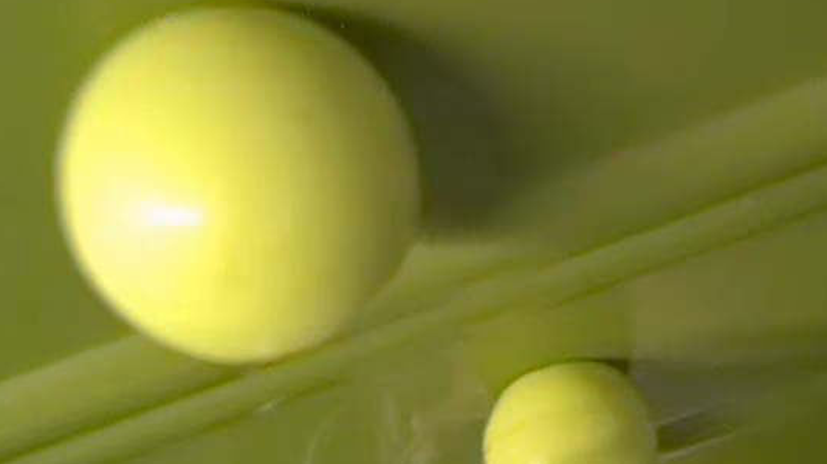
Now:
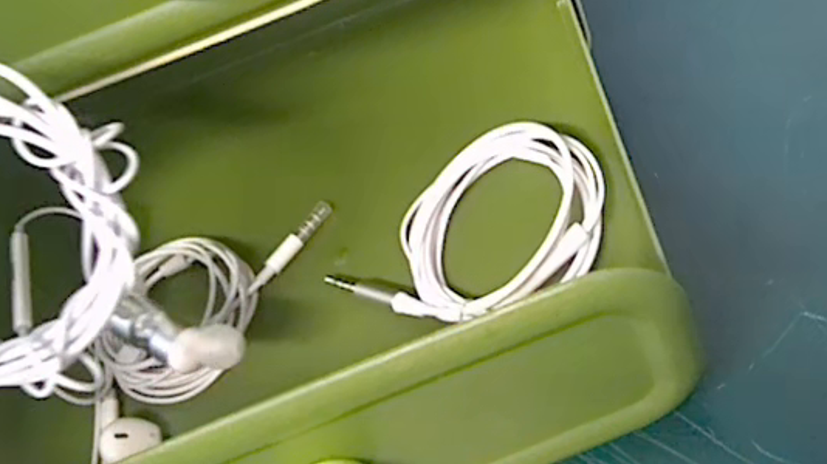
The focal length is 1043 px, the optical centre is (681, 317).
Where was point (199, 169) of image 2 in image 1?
out of view
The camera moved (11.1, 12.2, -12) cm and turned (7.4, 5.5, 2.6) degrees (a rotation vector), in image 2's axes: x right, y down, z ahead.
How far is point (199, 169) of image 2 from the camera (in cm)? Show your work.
In image 1: out of view, so can't triangulate
Depth by eye: about 37.2 cm
